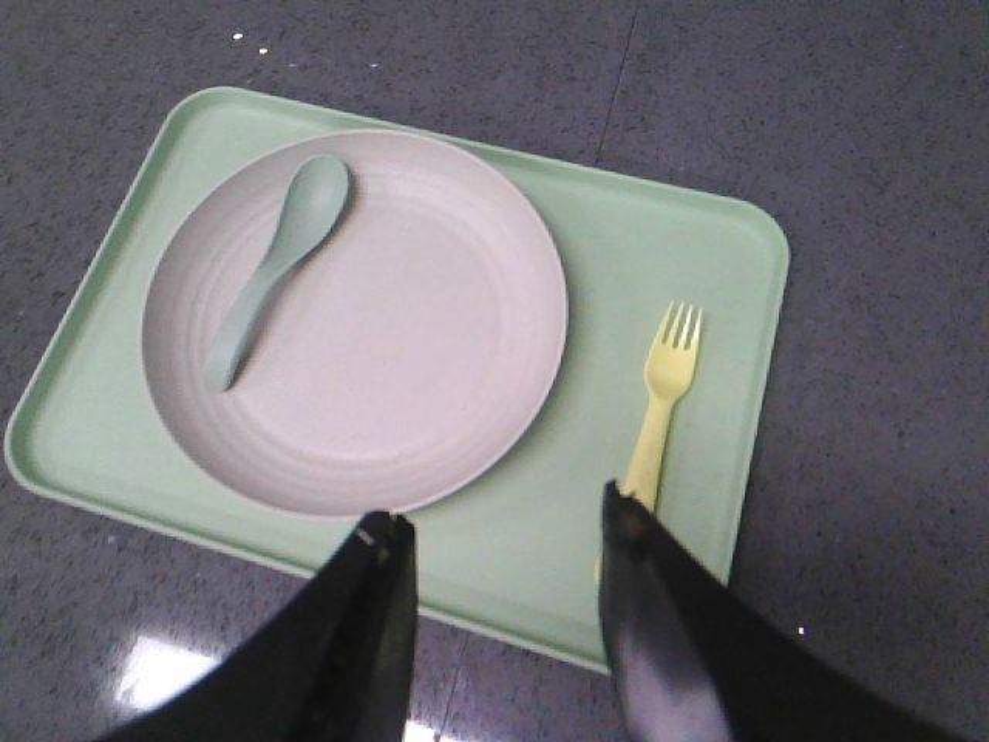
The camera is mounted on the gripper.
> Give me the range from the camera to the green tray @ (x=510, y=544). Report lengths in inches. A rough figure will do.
15 in
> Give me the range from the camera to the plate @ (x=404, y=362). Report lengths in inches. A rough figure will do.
16 in
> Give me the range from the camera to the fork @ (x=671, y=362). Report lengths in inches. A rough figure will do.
16 in
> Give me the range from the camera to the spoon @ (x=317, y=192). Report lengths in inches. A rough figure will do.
17 in
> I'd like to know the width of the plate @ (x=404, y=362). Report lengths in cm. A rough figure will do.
22 cm
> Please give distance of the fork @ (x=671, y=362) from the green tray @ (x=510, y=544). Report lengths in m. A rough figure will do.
0.13 m
